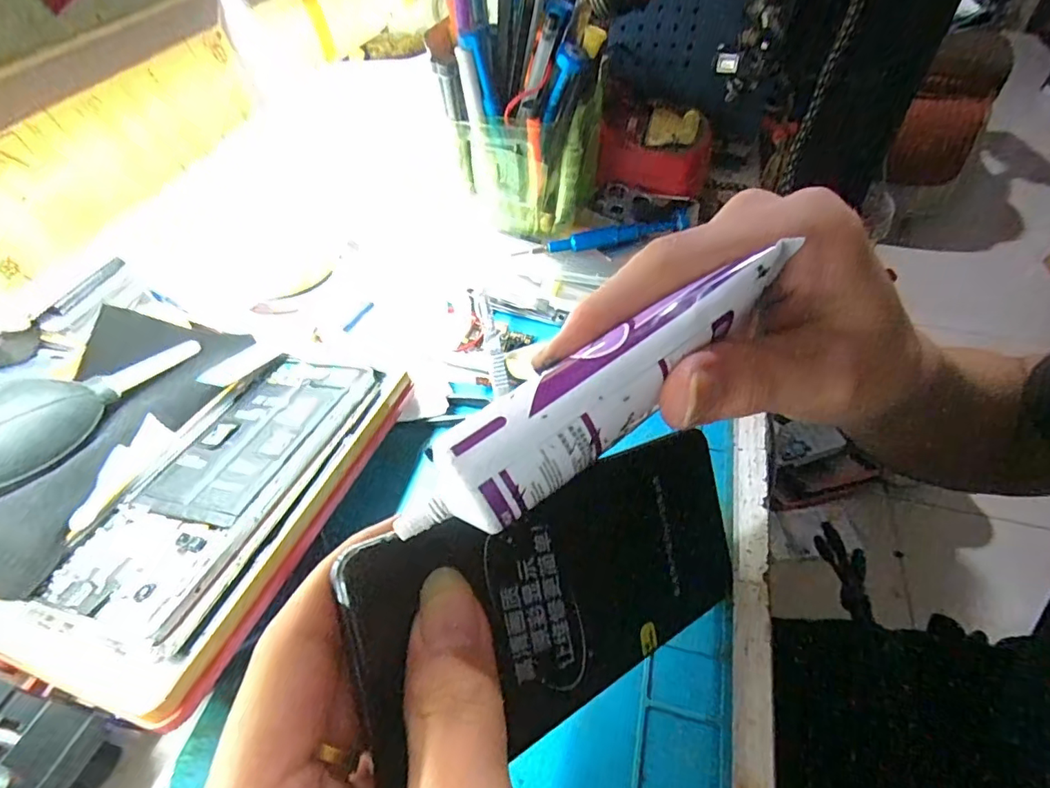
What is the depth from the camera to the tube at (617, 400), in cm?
13.5
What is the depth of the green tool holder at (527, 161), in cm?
35.0
